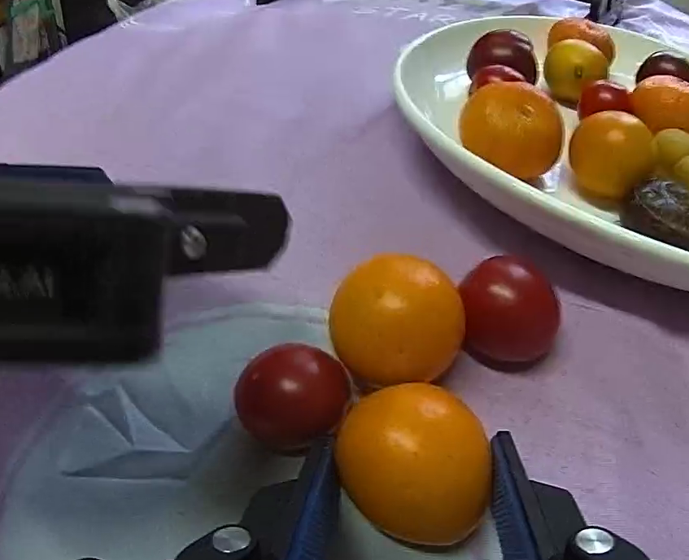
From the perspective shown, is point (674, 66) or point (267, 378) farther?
point (674, 66)

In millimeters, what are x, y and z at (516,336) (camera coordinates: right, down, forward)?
(47, 15, 130)

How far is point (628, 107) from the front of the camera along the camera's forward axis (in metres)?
0.20

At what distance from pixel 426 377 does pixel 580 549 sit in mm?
65

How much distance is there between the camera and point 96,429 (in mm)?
141

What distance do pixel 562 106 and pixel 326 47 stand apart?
17.4 centimetres

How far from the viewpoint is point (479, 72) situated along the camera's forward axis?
8.76 inches

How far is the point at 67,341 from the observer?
0.06 meters

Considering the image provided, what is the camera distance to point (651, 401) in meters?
0.13

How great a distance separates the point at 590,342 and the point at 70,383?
177mm

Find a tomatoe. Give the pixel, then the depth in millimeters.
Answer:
[292, 396], 119 millimeters

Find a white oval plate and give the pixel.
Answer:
[437, 124]

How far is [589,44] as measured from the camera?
23.2 cm

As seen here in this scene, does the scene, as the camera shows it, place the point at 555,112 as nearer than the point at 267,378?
No

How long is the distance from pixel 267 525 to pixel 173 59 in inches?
14.49

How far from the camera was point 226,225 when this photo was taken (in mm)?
100

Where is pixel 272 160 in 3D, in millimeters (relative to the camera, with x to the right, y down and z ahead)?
(-35, -57, 234)

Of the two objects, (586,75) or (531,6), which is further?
(531,6)

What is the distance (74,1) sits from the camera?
1427 millimetres
